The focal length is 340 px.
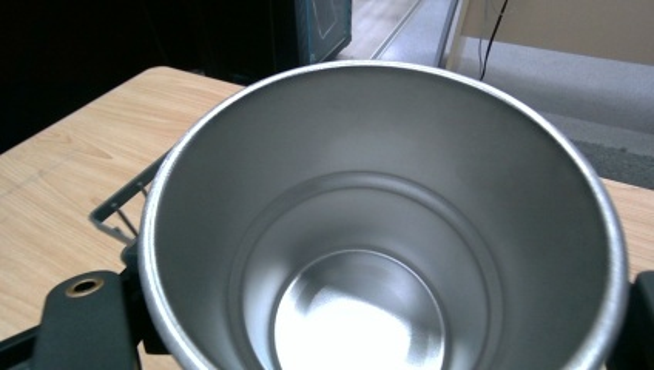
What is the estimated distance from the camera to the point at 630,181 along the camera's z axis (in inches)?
50.33

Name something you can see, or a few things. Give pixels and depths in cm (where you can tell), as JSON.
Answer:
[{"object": "basket", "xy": [119, 211], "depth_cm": 20.8}, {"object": "cup", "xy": [370, 232]}]

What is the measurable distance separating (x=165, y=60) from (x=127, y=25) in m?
0.204

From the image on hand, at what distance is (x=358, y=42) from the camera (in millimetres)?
2051

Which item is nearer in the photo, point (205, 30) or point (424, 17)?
point (205, 30)

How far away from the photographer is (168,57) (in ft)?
4.380

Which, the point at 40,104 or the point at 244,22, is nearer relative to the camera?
the point at 40,104

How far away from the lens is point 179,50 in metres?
1.372

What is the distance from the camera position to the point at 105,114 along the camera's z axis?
44.6cm

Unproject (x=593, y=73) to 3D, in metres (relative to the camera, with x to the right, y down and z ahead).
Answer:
(1.465, -0.613, 1.828)

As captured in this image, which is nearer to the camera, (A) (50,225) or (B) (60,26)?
(A) (50,225)

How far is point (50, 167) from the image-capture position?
1.240 ft

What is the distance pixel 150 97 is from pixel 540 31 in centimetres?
129.5

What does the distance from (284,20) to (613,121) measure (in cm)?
154.4

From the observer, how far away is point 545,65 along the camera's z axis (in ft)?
6.242

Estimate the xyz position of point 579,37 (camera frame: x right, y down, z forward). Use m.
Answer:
(0.878, -0.511, 1.156)

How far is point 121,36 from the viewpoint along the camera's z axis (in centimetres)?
112.2

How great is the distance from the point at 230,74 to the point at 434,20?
157.4 centimetres
